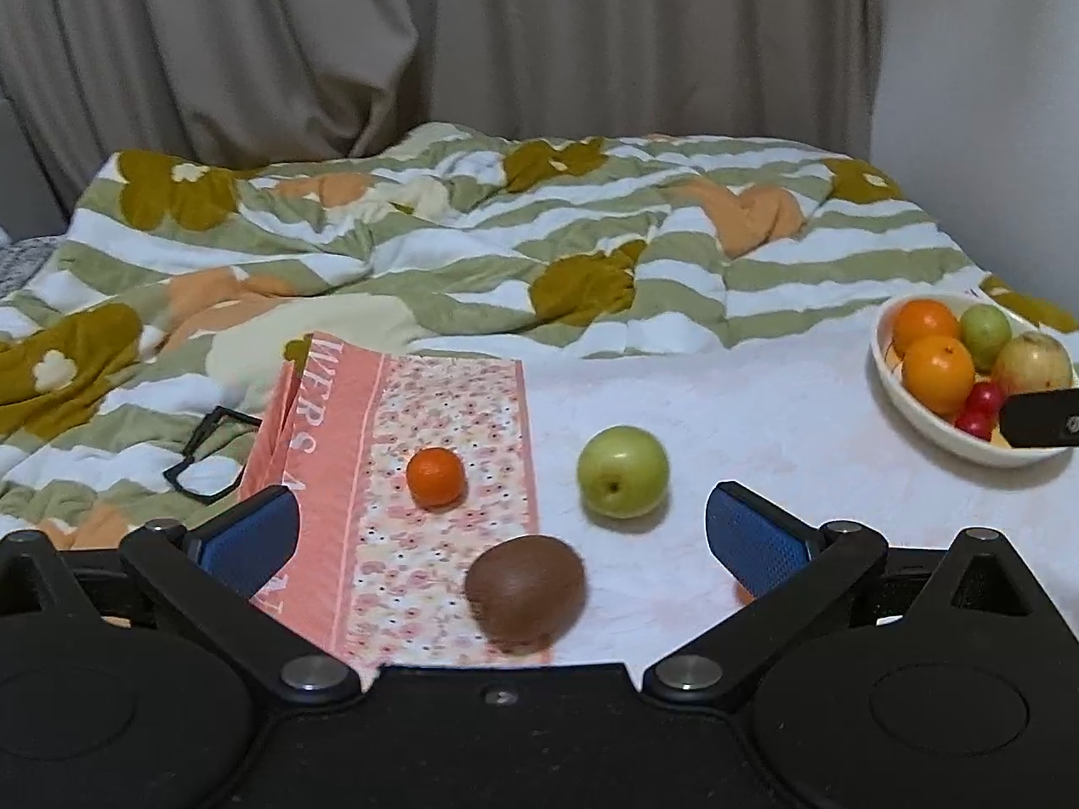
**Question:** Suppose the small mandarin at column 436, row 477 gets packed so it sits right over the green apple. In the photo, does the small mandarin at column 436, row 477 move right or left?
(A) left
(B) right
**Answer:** (B) right

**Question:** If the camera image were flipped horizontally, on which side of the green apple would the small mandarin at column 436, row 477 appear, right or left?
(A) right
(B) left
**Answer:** (A) right

